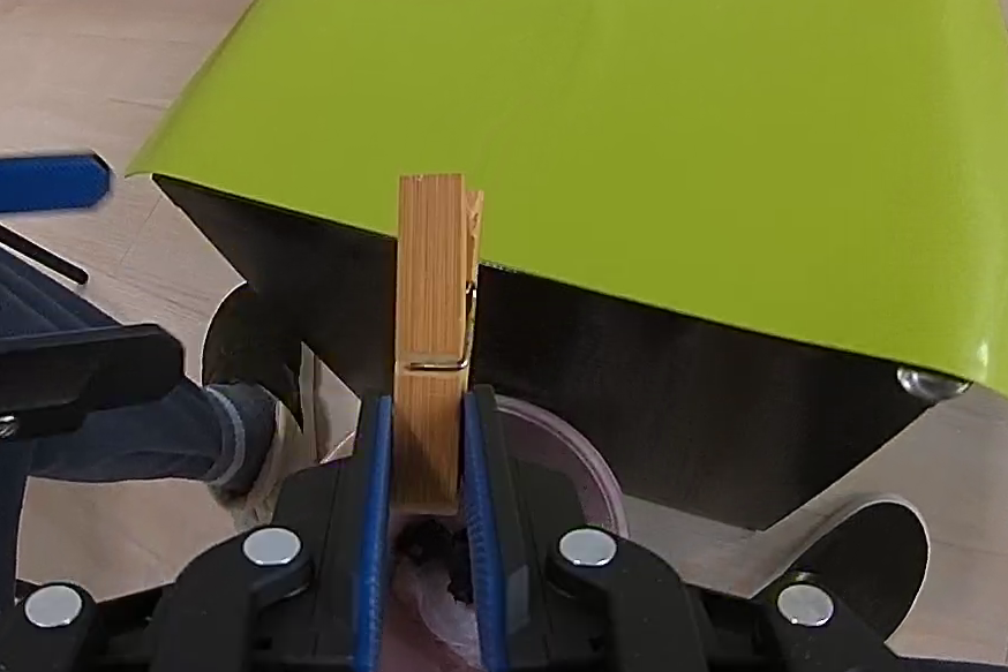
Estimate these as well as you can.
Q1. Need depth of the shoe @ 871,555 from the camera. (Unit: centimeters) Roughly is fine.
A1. I'd estimate 44 cm.

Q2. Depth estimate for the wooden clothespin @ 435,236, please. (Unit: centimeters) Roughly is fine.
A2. 12 cm, roughly.

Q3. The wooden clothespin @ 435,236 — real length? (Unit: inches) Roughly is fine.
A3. That's around 2 in.

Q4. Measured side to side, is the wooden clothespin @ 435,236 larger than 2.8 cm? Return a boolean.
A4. False

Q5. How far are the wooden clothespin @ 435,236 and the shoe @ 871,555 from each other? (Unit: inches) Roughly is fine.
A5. Around 21 in.

